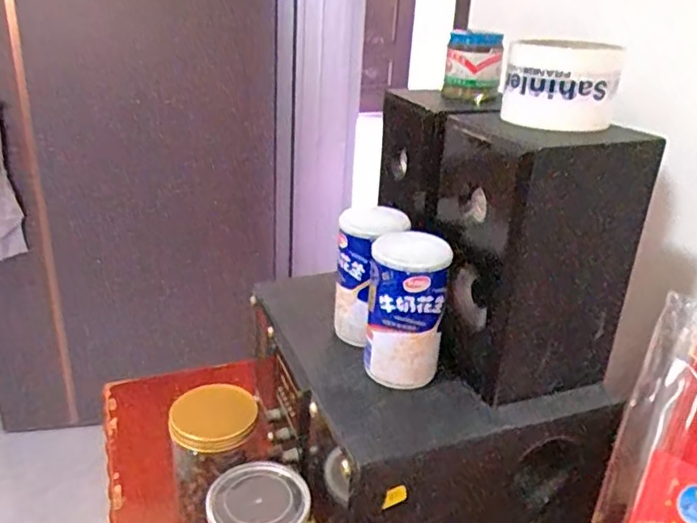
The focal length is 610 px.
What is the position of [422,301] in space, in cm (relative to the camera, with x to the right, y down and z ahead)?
(6.0, 3.3, 50.1)

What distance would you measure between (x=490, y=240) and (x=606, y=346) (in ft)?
0.456

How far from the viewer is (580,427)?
0.526 m

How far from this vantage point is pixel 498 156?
0.491 metres

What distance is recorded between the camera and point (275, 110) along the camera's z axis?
5.721ft

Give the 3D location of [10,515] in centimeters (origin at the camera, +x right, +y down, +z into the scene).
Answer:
(-89.3, 67.0, 158.5)

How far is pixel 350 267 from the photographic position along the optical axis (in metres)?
0.566

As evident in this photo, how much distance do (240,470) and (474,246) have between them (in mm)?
290

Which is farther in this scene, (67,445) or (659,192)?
(67,445)

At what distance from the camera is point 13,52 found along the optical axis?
4.740 ft

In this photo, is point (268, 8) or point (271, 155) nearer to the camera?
point (268, 8)

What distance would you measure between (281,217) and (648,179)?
5.205 ft

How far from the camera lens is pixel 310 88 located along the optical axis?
5.705ft

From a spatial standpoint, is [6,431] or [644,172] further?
[6,431]

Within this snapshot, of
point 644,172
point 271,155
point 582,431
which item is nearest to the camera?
point 644,172

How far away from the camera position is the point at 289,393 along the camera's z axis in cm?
61.0

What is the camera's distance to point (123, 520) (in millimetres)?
609

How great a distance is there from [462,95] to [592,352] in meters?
0.276

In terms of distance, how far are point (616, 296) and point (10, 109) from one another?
1697mm

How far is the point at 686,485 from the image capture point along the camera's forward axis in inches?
18.95

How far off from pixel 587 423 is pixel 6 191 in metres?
1.468

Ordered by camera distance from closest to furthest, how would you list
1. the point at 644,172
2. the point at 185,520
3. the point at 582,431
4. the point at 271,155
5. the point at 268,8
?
the point at 644,172 < the point at 582,431 < the point at 185,520 < the point at 268,8 < the point at 271,155

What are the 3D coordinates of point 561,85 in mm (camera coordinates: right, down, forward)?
(162, -134, 471)
